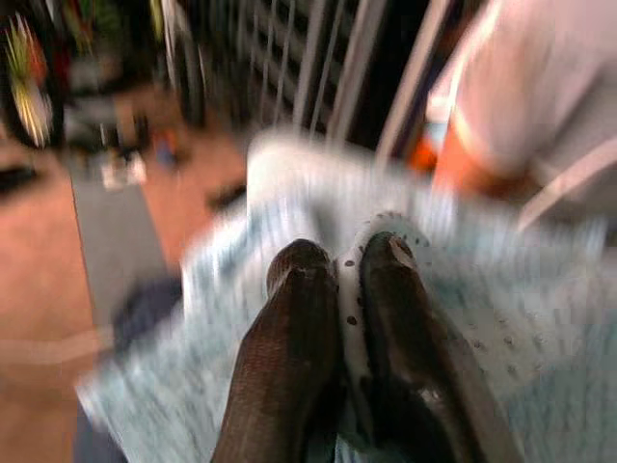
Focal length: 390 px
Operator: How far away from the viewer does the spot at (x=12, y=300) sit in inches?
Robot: 33.9
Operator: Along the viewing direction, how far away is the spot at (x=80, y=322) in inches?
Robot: 33.6
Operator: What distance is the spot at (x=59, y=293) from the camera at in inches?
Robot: 35.1
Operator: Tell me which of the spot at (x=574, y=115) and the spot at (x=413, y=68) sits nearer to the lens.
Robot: spot at (x=574, y=115)
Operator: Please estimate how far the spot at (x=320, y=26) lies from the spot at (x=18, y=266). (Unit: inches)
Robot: 37.3
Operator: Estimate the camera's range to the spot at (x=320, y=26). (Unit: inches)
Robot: 39.5
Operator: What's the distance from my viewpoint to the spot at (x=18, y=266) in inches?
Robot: 36.3
